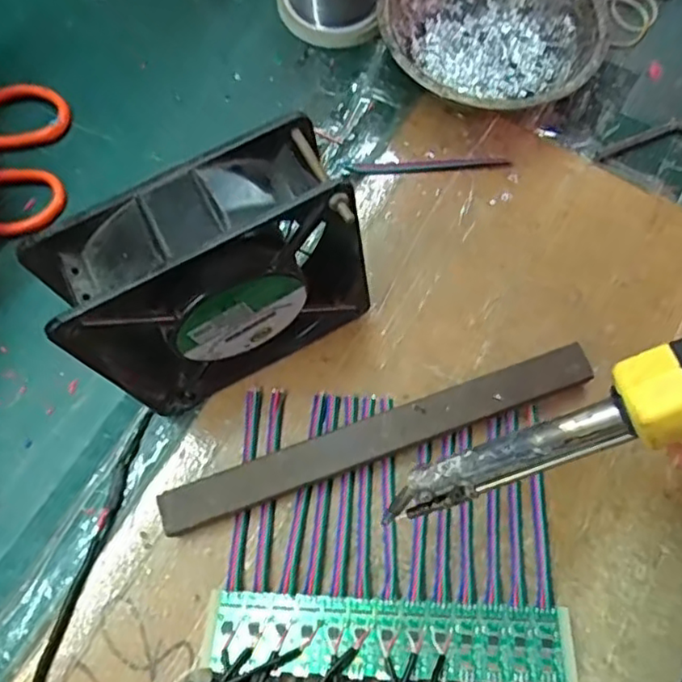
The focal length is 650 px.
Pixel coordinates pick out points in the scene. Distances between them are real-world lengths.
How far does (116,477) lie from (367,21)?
30.3 centimetres

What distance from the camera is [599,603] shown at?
0.300 metres

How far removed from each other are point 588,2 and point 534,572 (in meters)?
0.316

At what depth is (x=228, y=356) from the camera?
0.302 metres

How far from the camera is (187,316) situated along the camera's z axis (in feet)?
0.850

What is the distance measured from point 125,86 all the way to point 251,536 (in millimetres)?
279

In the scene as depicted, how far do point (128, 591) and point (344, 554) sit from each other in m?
0.102

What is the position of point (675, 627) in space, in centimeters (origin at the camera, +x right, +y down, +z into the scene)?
(15.5, 13.3, 29.6)

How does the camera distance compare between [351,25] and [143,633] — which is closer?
[143,633]

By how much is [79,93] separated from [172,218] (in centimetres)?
21.7

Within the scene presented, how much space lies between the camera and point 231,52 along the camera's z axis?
0.405 meters

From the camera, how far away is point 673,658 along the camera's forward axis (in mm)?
292

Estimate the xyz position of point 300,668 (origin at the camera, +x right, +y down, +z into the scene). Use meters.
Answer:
(-0.018, 0.144, 0.285)

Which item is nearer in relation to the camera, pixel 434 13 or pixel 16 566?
pixel 16 566

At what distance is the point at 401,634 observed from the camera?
0.960ft

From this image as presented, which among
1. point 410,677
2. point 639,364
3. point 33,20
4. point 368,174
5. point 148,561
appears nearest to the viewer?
point 639,364

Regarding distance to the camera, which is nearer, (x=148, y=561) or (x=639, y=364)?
(x=639, y=364)

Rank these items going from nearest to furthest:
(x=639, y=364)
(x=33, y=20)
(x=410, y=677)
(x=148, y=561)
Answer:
1. (x=639, y=364)
2. (x=410, y=677)
3. (x=148, y=561)
4. (x=33, y=20)

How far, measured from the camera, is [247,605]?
0.299 m

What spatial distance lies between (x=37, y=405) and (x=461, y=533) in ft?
0.736

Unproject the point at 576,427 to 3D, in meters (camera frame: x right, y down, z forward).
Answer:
(0.086, 0.032, 0.233)

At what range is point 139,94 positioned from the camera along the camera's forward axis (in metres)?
0.398

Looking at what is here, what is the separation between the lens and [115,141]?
389 millimetres
